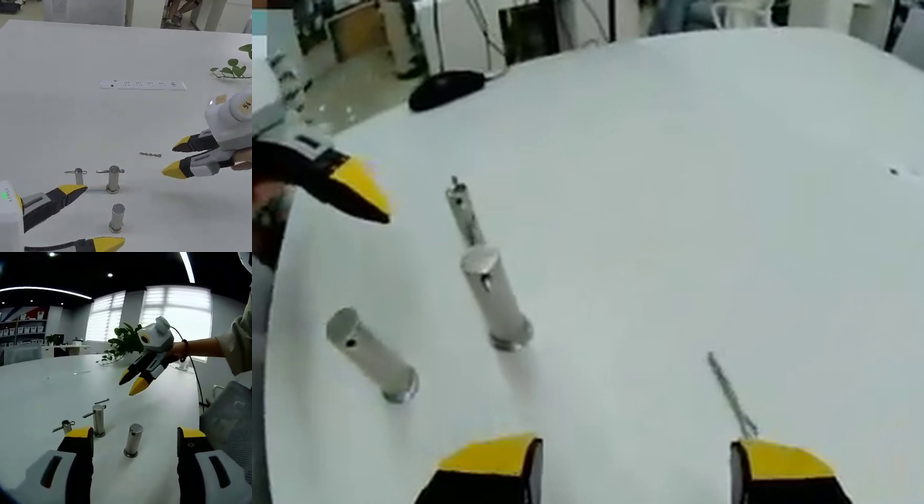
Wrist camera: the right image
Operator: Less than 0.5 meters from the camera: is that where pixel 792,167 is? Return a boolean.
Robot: true
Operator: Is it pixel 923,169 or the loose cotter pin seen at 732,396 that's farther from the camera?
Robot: pixel 923,169
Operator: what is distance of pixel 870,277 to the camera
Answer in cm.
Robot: 22.6 centimeters
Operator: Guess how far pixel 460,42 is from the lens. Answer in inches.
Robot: 72.1 inches
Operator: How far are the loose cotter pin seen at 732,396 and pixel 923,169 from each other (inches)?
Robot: 14.5 inches
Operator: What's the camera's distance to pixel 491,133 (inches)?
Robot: 16.0 inches
